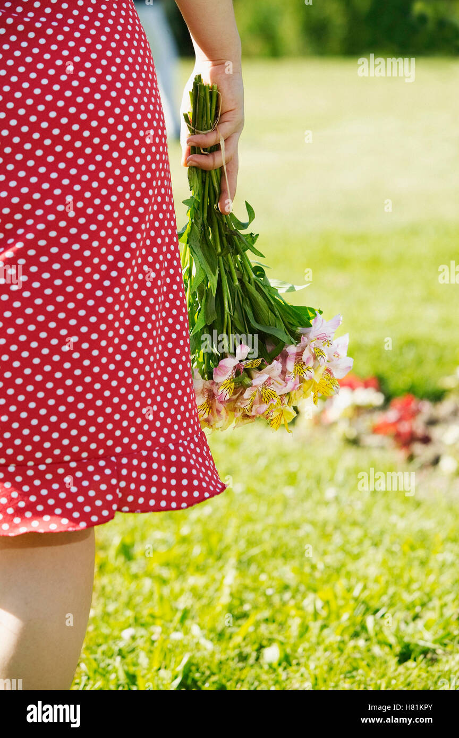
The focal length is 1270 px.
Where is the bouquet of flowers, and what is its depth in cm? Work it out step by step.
Position in the image: (244, 310)
Edges: (194, 80), (286, 426)
Apparent span = sqrt((286 - 194)^2 + (426 - 80)^2) = 358 px
True span: about 38.5 cm
Depth = focal length * true span / apparent span = 1270 * 38.5 / 358 = 136.6 cm
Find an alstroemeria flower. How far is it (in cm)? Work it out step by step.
Position in the image: (231, 370)
Edges: (218, 395), (248, 348)
Apparent span = sqrt((248 - 218)^2 + (395 - 348)^2) = 56 px
True span: about 6.0 cm
Depth = focal length * true span / apparent span = 1270 * 6.0 / 56 = 136.1 cm
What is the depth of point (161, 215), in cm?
122.2
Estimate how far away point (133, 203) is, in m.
1.161
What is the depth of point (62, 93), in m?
1.119
